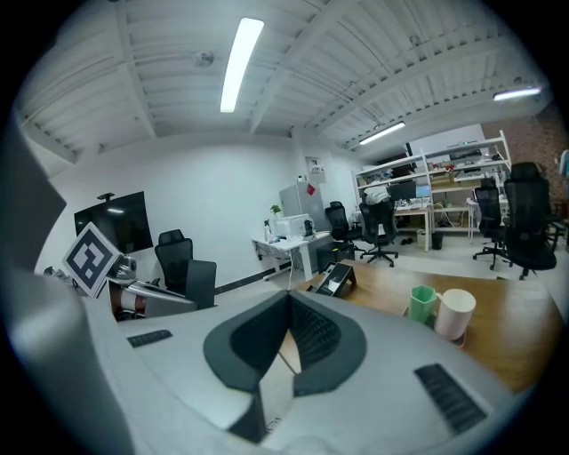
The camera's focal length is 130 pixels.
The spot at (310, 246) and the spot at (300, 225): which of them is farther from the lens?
spot at (310, 246)
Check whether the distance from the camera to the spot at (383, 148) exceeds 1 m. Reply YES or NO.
YES
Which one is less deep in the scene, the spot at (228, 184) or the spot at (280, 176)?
spot at (228, 184)
